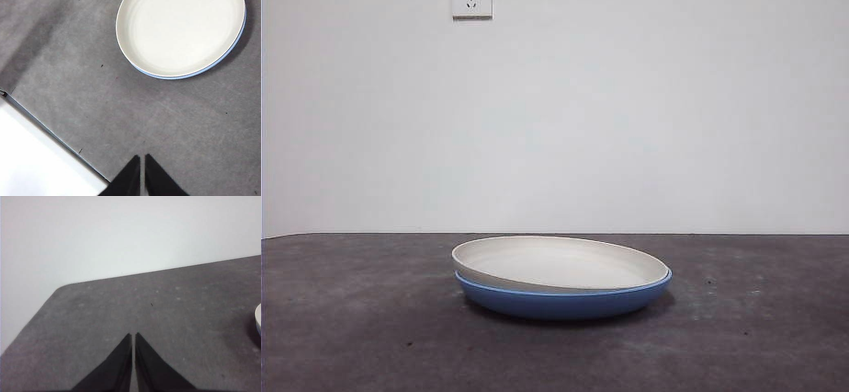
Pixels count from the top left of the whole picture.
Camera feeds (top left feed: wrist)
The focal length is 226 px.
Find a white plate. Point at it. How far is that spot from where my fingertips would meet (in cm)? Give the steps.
Where the fingertips would meet: at (143, 162), depth ≈ 12.3 cm
White plate: at (180, 28), depth ≈ 37.9 cm
Forward = object depth - fingertip depth = 37.9 - 12.3 = 25.6 cm
Right of the fingertips ≈ 6.4 cm
Down from the fingertips ≈ -16.1 cm
Straight-line distance = √(forward² + right² + down²) = √(25.6² + 6.4² + (-16.1)²) = 30.9 cm
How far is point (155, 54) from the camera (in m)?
0.381
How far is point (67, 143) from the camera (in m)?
0.397
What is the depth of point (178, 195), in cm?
8.1
